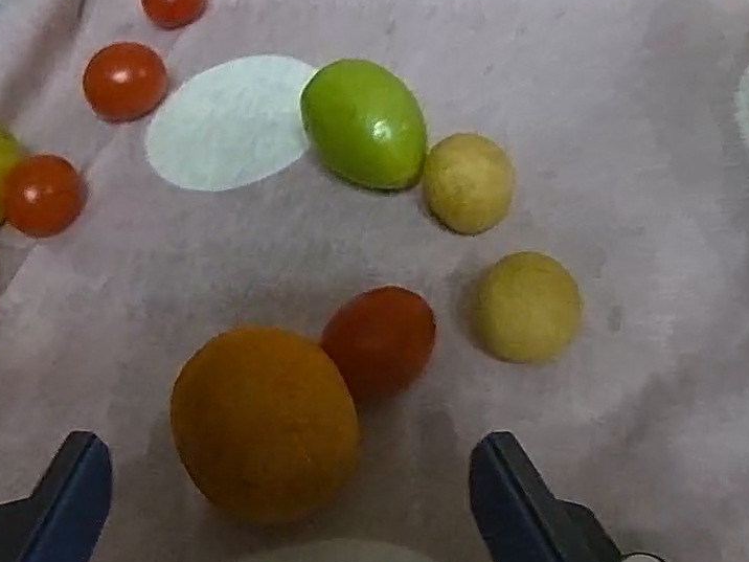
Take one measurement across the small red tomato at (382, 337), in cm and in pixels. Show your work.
Real size ~ 2.3 cm
Edges: (357, 296), (410, 383)
Apparent size = sqrt((410 - 357)**2 + (383 - 296)**2) = 102 px
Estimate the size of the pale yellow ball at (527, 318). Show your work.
Real size ~ 2.6 cm
Edges: (527, 252), (527, 363)
Apparent size = 363 - 252 = 111 px
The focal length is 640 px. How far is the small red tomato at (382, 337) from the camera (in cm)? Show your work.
Depth = focal length * real size / apparent size = 640 * 2.3 / 102 = 14.4 cm
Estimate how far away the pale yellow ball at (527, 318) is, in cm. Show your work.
Depth = focal length * real size / apparent size = 640 * 2.6 / 111 = 15.0 cm
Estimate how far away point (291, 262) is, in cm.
18.4
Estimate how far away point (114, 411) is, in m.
0.16
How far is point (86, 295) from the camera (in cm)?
19.1
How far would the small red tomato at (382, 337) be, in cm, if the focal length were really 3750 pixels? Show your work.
Depth = focal length * real size / apparent size = 3750 * 2.3 / 102 = 84.6 cm
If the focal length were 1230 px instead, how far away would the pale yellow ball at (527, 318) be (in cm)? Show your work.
Depth = focal length * real size / apparent size = 1230 * 2.6 / 111 = 28.8 cm
